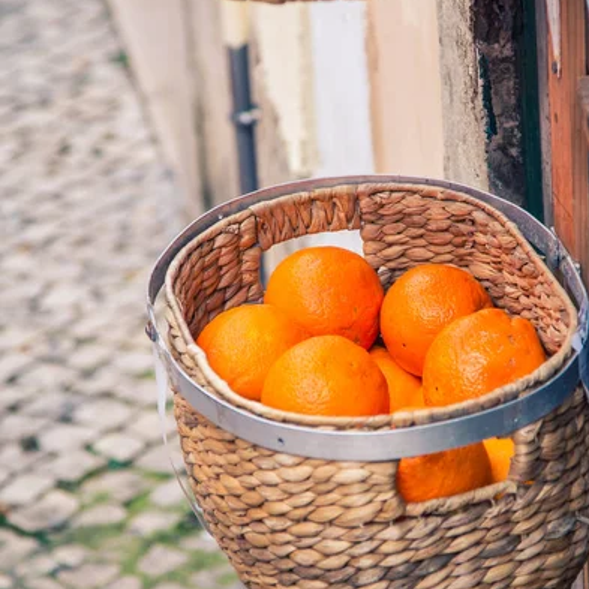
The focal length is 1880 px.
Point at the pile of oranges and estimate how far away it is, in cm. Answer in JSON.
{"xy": [372, 373], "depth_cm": 125.7}
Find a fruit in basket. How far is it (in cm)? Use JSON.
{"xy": [327, 379], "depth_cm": 122.3}
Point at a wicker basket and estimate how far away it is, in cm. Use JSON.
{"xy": [358, 505], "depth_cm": 117.1}
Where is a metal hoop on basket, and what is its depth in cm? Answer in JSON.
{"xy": [393, 436], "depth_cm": 114.8}
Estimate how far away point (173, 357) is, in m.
1.253
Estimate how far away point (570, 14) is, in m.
1.271
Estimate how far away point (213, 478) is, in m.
1.240
